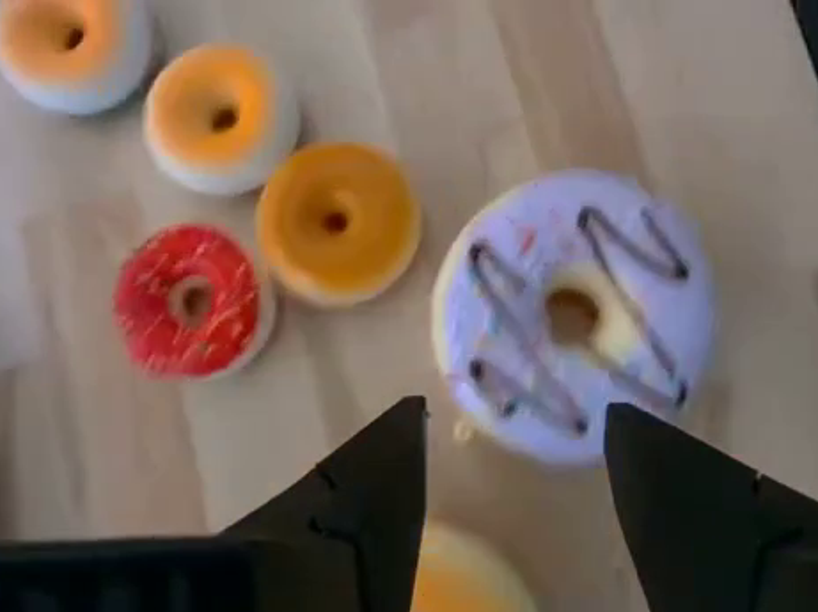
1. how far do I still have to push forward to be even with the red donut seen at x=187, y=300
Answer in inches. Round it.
3 in along the approach axis.
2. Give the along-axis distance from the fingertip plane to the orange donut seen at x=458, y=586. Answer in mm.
42 mm ahead.
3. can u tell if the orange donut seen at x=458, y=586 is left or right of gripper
Left for the orange donut seen at x=458, y=586.
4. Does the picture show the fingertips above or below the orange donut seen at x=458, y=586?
In the picture, the fingertips are above the orange donut seen at x=458, y=586.
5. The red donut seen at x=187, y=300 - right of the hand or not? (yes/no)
No
